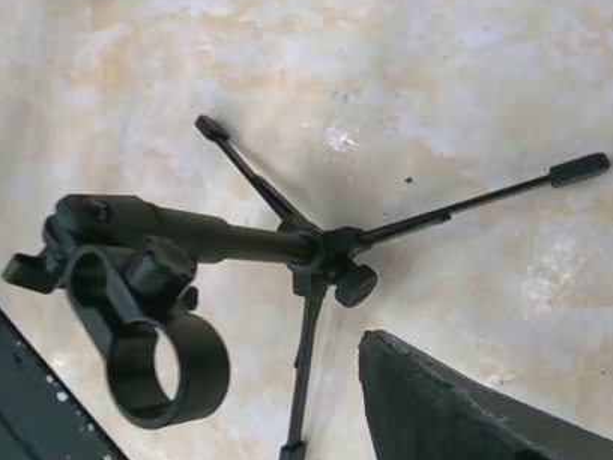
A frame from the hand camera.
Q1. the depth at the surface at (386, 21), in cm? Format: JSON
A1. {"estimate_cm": 35.4}

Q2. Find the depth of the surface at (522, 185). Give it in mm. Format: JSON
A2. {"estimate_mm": 311}

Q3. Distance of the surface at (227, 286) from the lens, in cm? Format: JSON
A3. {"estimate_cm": 38.7}

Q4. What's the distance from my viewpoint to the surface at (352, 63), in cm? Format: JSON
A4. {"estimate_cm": 36.1}

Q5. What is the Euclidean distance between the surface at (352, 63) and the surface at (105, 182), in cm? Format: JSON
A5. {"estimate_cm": 19.0}

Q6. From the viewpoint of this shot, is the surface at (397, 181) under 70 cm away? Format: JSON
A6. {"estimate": true}

